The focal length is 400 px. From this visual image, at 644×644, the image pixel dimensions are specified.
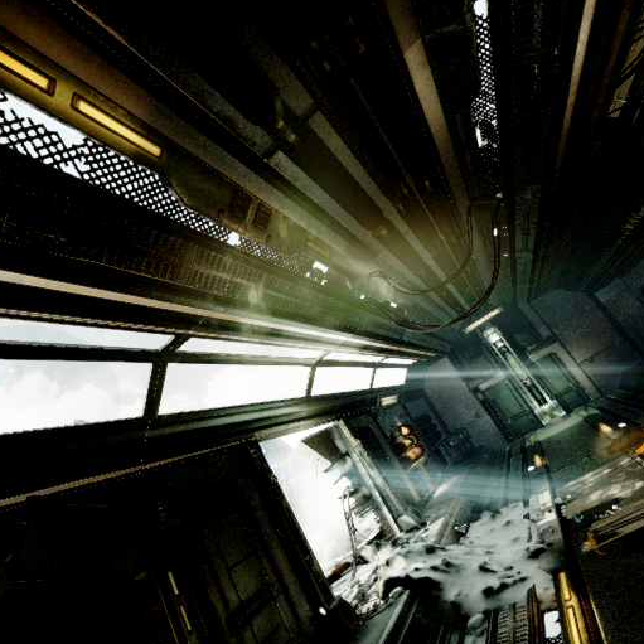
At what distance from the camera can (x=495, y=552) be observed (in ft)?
19.2

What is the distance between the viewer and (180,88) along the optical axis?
2910 mm

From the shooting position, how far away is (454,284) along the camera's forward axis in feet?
33.9

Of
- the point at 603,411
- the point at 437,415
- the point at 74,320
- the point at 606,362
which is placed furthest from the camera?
the point at 437,415

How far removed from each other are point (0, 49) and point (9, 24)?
125mm

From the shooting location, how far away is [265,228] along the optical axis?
412 centimetres

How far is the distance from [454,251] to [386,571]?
234 inches

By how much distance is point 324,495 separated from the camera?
21.8 m

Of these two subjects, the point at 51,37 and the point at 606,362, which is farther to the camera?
the point at 606,362

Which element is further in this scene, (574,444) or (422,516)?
(574,444)

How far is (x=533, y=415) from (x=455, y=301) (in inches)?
272

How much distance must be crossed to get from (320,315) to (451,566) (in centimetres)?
392

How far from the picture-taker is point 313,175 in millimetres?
3860

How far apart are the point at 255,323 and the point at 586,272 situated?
11.5m

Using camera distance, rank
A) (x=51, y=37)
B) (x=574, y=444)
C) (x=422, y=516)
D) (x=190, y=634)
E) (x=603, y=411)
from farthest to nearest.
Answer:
(x=603, y=411) > (x=574, y=444) > (x=422, y=516) > (x=190, y=634) > (x=51, y=37)

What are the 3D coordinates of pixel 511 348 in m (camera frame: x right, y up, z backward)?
(7.05, -1.01, -15.33)

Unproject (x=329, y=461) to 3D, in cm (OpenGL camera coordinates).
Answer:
(16, -314, -893)

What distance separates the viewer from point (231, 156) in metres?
3.32

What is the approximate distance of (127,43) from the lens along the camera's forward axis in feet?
8.23

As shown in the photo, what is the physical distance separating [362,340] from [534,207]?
3.60 meters

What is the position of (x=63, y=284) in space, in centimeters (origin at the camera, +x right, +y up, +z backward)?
(-172, 25, -263)

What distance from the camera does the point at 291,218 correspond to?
175 inches

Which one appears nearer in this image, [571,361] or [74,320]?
[74,320]
